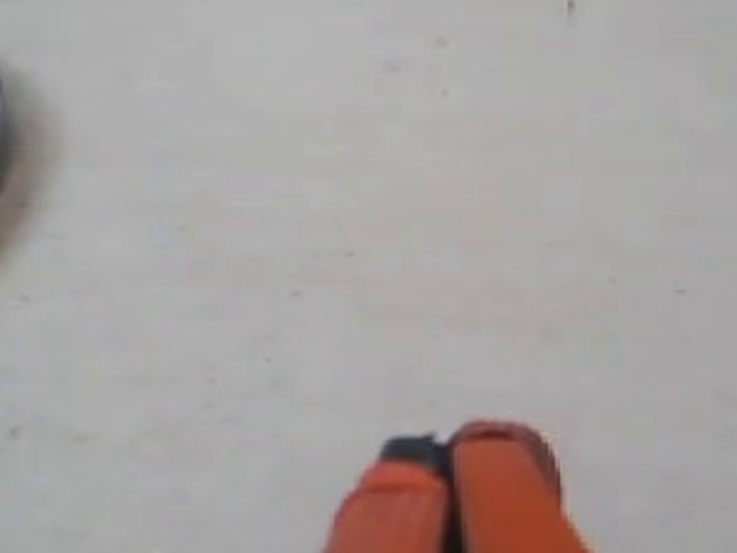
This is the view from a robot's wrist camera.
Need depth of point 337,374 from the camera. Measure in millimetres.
369 millimetres from the camera.
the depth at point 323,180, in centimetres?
44.3 centimetres, roughly.
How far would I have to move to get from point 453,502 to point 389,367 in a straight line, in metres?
Estimated: 0.266 metres.
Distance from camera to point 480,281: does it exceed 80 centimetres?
No
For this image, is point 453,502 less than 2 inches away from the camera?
No
